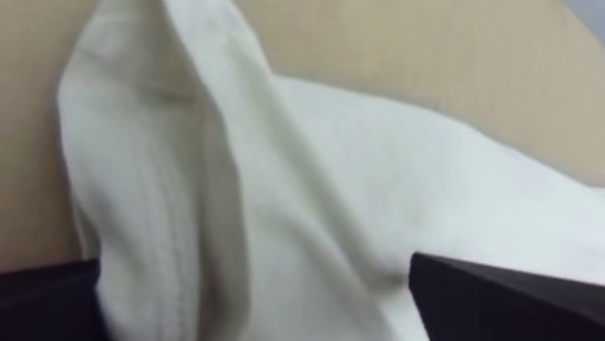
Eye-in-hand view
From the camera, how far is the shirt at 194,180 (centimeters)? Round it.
9
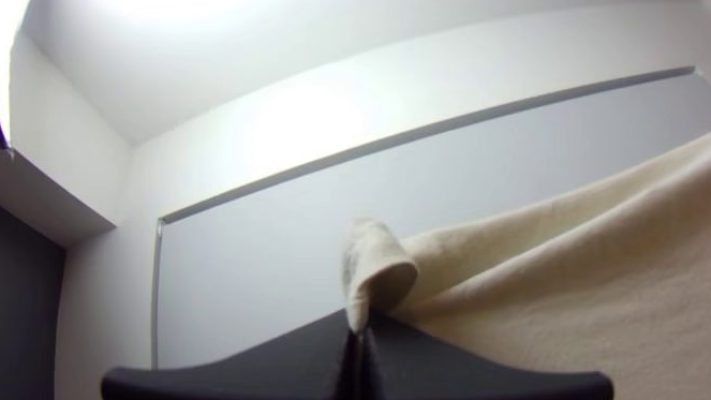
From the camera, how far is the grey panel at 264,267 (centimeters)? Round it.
86
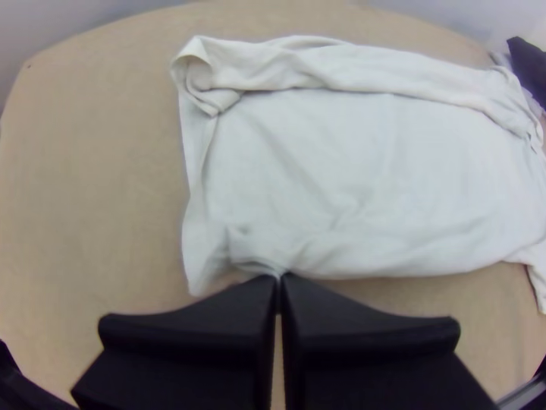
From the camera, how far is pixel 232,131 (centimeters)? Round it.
21
